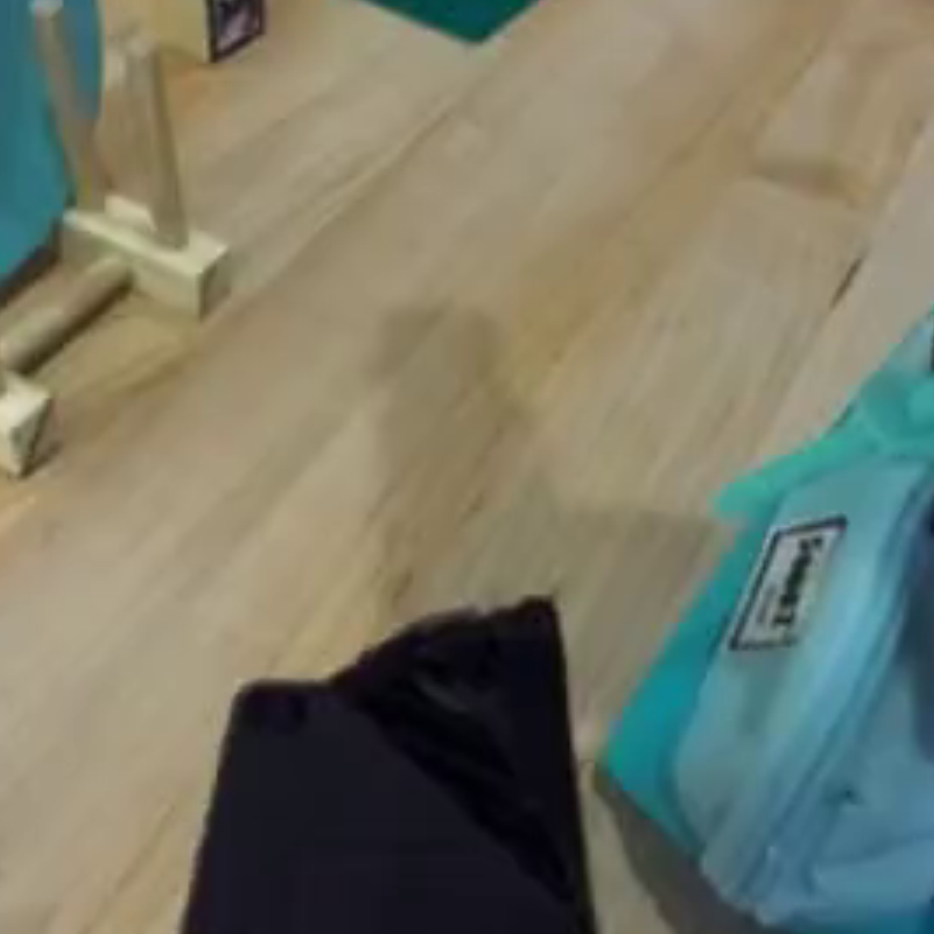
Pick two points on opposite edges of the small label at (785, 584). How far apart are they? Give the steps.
Physical size ≈ 2.4 cm
Opposite edges: (760, 648), (811, 522)
Size in pixels = √((811 − 760)² + (648 − 522)²) = 136 px
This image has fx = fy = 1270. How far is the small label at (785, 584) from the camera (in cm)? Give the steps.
Depth = focal length × physical size / size in pixels = 1270 × 2.4 / 136 = 22.4 cm
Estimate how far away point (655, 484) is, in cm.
31.2
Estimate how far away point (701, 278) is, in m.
0.36
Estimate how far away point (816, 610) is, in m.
0.20
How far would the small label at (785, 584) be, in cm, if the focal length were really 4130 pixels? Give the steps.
Depth = focal length × physical size / size in pixels = 4130 × 2.4 / 136 = 72.9 cm
